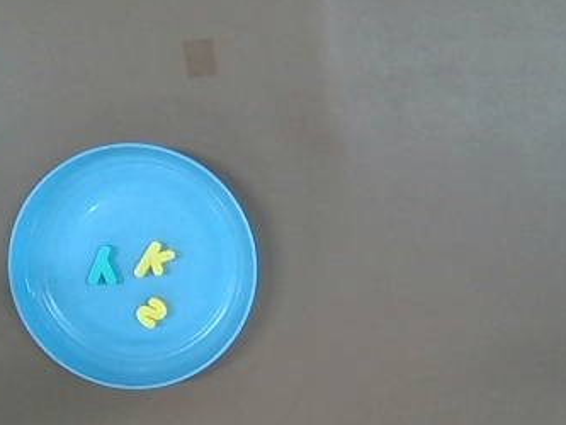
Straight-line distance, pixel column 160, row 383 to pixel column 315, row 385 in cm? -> About 13.0 centimeters
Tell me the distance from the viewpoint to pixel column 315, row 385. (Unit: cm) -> About 55.5 centimeters
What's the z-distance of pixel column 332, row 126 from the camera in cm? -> About 54.0 centimeters
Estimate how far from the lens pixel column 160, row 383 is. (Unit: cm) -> About 52.6 centimeters
